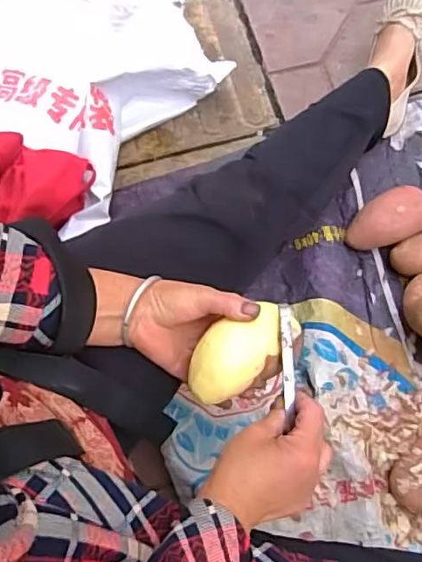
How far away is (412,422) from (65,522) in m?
0.547

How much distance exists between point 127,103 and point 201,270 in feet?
1.486

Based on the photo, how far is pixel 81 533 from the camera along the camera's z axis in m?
0.356

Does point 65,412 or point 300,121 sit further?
point 300,121

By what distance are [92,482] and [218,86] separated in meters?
0.718

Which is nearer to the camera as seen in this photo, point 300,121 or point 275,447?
point 275,447

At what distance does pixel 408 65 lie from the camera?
83.7cm

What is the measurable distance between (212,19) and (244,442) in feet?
2.724

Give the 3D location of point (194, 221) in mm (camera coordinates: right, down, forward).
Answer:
(-14, -60, 590)

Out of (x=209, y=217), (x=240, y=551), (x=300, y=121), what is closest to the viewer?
(x=240, y=551)

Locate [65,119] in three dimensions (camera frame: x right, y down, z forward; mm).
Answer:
(-226, -252, 947)

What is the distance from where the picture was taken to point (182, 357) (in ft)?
1.738

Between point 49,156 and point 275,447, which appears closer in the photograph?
point 275,447

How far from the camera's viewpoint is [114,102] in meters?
0.874

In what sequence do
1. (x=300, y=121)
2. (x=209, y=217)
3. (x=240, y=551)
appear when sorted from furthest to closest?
1. (x=300, y=121)
2. (x=209, y=217)
3. (x=240, y=551)

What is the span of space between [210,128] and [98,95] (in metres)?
0.200

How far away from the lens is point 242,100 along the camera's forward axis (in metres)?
0.960

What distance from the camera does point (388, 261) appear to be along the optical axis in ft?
2.761

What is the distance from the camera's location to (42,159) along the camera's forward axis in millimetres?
818

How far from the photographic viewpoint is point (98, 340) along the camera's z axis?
49.2 cm

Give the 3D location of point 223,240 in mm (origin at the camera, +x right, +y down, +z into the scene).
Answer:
(15, -40, 588)

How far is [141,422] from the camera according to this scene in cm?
52.2

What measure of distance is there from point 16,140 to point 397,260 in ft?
1.873
